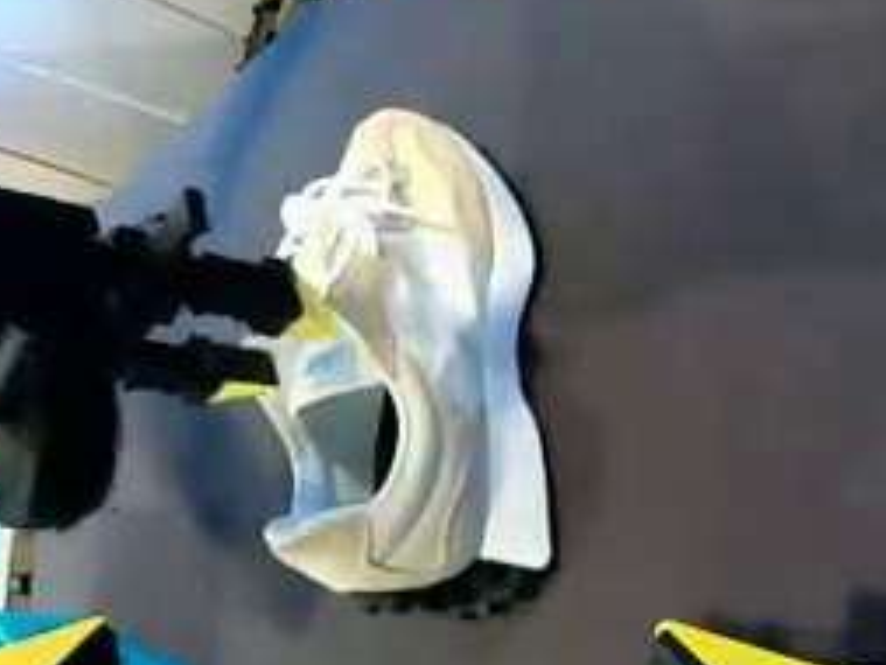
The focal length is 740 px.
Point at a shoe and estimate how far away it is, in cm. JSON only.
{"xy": [379, 320], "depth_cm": 31.7}
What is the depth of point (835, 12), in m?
0.266
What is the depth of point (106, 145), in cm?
231.9
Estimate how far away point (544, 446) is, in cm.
35.2
